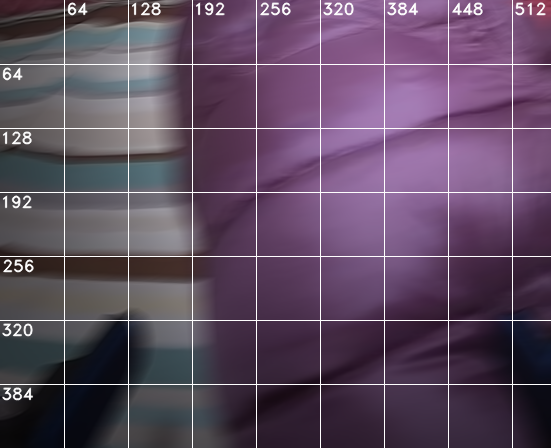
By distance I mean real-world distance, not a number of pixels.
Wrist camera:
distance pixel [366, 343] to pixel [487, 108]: 8.9 centimetres.
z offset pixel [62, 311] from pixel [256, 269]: 5.9 centimetres.
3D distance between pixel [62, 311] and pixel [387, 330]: 15.5 centimetres.
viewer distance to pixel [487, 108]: 13.0 centimetres.
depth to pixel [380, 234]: 11.3 centimetres.
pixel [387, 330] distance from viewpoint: 10.2 centimetres.
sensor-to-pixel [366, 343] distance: 10.2 centimetres.
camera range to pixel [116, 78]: 32.2 centimetres.
